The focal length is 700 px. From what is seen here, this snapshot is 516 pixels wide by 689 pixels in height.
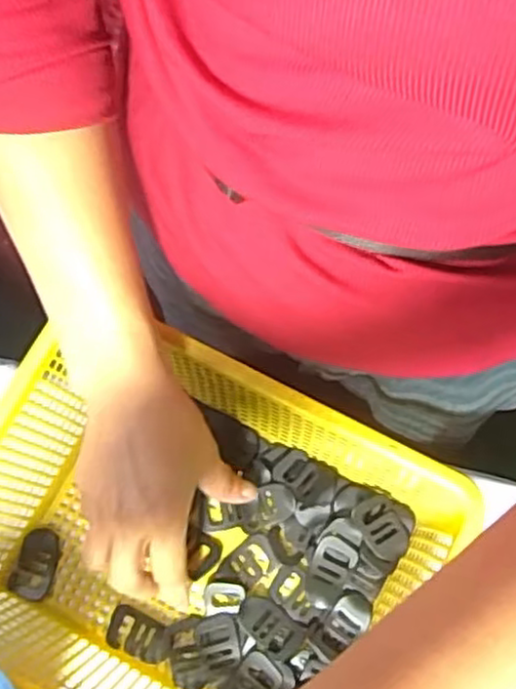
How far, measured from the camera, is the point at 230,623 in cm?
43.7

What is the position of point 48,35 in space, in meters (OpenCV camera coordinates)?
(-0.088, -0.130, 0.301)

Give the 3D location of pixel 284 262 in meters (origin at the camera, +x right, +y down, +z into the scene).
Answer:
(0.012, -0.038, 0.324)

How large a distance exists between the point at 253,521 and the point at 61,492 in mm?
129

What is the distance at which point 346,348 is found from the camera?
349 mm

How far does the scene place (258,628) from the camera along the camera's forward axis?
0.433m

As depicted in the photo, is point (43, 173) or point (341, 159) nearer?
point (341, 159)

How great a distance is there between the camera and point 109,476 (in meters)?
0.376

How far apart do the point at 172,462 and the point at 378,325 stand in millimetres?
132

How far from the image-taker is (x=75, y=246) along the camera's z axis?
0.329m

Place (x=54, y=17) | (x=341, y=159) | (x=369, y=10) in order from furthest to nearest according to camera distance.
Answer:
(x=54, y=17)
(x=341, y=159)
(x=369, y=10)

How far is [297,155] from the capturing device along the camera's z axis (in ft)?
0.883

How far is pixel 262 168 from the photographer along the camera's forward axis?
0.929ft

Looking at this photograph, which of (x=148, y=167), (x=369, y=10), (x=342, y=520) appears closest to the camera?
(x=369, y=10)

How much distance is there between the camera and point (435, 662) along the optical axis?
0.480 feet

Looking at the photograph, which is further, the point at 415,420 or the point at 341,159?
the point at 415,420

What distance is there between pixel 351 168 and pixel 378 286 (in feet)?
0.217

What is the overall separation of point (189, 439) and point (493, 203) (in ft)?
0.676

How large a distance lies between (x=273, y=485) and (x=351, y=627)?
0.323 feet

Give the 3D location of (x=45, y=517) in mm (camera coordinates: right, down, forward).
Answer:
(-138, 113, 469)

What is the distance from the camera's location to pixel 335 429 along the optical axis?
0.387m

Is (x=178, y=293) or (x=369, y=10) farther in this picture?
(x=178, y=293)

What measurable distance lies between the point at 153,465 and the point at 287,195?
0.164 m
